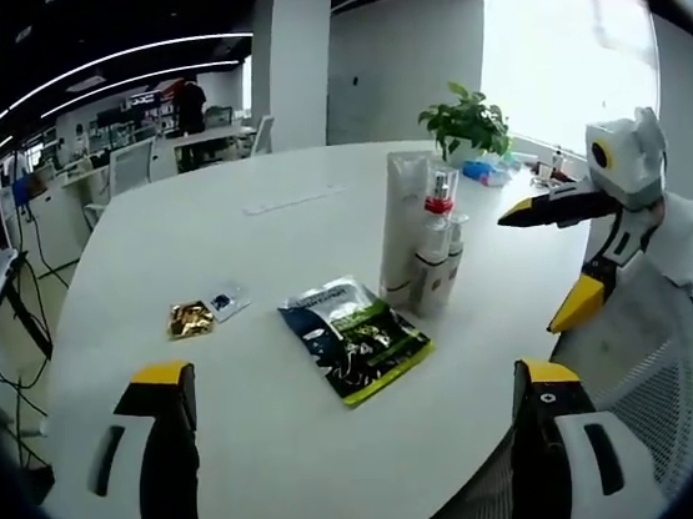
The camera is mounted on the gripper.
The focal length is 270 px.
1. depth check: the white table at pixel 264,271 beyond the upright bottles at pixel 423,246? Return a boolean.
true
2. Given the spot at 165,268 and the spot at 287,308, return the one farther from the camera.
spot at 165,268
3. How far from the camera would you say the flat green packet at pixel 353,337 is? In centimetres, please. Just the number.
28.3
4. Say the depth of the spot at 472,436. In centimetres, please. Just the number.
18.0
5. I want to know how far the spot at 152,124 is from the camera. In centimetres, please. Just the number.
275.7
